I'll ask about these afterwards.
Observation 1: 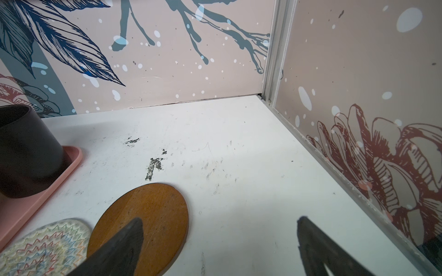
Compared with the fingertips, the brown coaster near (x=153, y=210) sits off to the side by eighty-five millimetres to the left.
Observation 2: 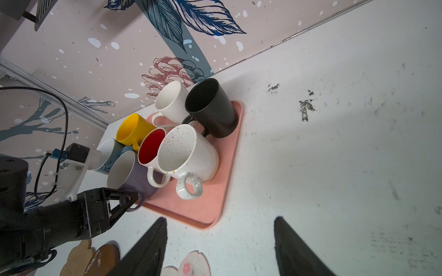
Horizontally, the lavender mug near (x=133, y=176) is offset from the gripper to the left.
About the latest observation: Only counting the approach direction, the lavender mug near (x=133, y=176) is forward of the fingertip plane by one hundred ninety-four millimetres.
